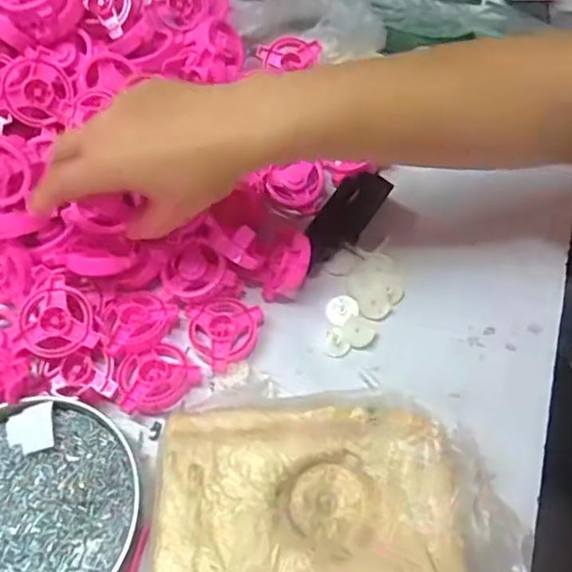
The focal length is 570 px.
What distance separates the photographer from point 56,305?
0.397 meters

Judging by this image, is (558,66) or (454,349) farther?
(454,349)

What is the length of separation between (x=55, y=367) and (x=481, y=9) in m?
0.528

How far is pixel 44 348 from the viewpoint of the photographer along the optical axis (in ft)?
1.295

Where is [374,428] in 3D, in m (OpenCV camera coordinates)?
(0.054, 0.088, 0.355)

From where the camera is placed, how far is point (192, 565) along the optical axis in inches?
12.90

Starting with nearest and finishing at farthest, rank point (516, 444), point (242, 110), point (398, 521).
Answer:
point (242, 110) → point (398, 521) → point (516, 444)

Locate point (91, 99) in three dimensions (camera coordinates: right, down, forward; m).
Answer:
(-0.138, -0.133, 0.410)

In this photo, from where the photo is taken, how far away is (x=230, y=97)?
0.313 m

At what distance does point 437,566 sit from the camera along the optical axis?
0.322m

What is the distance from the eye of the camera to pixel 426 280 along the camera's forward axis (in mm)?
440

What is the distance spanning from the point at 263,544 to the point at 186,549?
4.4 cm

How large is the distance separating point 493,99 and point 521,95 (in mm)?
14

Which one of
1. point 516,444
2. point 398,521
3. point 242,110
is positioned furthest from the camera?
point 516,444

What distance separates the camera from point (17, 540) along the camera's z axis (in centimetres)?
34.8

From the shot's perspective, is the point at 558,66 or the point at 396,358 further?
the point at 396,358

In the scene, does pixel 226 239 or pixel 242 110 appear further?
pixel 226 239

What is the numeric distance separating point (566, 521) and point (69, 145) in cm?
40.8

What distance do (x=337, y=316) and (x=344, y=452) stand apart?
0.103 m

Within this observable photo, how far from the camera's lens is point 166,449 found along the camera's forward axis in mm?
360

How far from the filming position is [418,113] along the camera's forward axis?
31.7 centimetres

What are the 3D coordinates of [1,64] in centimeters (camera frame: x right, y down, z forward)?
(-21.3, -16.6, 43.3)

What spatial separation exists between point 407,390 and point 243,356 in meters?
0.118
